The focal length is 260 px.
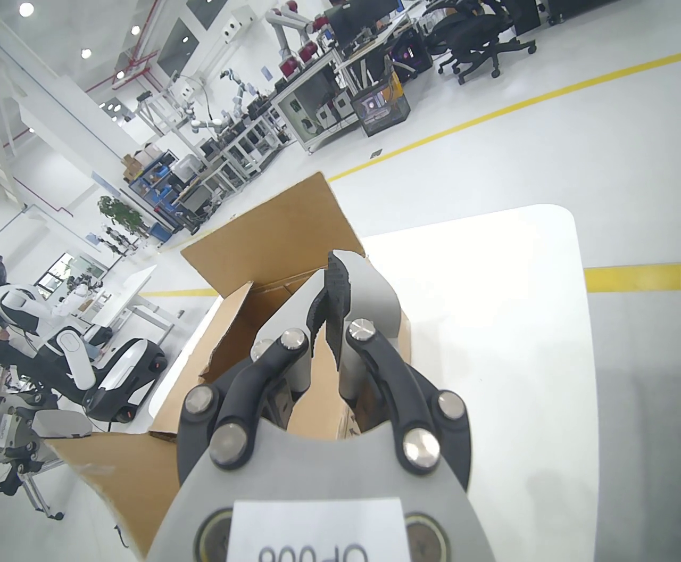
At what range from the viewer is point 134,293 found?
6.139ft

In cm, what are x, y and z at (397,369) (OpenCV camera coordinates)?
(1.9, 2.9, 7.5)

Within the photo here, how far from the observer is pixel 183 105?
541.8 centimetres

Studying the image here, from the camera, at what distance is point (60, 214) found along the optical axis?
4.947 m

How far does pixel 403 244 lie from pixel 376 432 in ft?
1.677

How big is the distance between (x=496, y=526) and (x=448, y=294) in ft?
0.922

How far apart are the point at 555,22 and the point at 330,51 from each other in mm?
2236

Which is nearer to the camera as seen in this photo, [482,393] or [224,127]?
[482,393]

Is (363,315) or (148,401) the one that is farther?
(148,401)

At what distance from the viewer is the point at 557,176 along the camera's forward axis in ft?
3.810

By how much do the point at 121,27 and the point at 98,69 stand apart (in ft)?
3.465

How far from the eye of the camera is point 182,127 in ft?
17.222

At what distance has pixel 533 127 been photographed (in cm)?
145.6

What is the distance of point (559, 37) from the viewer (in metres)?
1.920

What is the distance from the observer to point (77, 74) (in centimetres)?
420.9

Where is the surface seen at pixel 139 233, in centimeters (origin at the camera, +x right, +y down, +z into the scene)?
(-414.6, -84.1, 539.1)

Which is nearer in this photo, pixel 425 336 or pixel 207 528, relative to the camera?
pixel 207 528

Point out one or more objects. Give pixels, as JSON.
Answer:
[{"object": "box", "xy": [287, 234]}]
